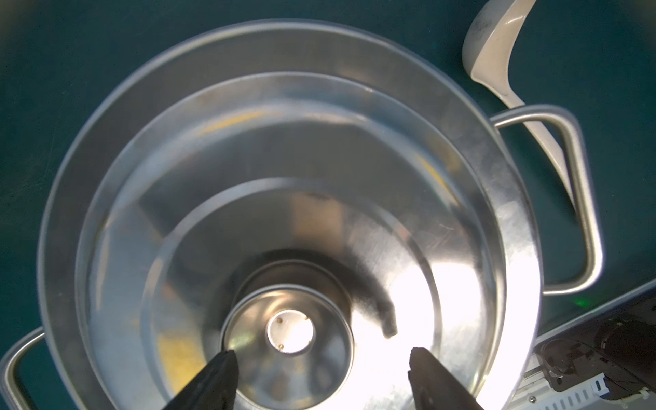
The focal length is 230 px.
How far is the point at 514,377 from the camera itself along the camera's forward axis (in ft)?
0.423

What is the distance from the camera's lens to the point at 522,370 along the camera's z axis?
0.128 meters

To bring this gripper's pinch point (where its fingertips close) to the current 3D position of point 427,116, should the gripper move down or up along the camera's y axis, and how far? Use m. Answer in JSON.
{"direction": "up", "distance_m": 0.090}

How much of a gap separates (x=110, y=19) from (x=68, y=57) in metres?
0.062

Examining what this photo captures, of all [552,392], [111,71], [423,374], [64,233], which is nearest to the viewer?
[423,374]

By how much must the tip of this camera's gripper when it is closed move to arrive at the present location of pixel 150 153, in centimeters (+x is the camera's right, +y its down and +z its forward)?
(-8.2, -7.6, 1.3)

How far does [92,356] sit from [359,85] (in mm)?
194

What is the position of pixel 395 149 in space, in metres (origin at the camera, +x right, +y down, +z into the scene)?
(0.033, -0.027, 0.108)

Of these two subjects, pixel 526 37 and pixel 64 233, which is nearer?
pixel 64 233

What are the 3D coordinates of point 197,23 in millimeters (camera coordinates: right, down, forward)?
(-138, -190, 248)

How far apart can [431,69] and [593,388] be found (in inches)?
19.73

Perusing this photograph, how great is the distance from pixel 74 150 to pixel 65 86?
0.264m

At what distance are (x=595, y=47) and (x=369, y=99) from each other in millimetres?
349

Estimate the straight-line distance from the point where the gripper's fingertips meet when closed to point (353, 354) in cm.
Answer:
1.4

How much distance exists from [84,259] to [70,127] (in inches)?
9.88

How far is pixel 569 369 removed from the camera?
0.314m

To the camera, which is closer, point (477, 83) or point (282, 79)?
point (282, 79)

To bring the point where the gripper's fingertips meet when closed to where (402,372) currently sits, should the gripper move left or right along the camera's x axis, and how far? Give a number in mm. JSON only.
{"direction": "right", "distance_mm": 39}

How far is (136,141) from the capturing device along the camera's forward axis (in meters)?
0.106

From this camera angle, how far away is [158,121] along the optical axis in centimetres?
10.3

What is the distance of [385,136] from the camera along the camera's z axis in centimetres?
10.6

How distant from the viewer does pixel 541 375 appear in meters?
0.321

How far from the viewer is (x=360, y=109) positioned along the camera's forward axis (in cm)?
10.3

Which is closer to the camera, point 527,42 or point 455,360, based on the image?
point 455,360

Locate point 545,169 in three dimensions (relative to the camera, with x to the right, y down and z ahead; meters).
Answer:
(0.268, -0.047, 0.279)

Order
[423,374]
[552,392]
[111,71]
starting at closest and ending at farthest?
[423,374], [111,71], [552,392]

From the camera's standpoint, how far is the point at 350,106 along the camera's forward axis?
0.335 feet
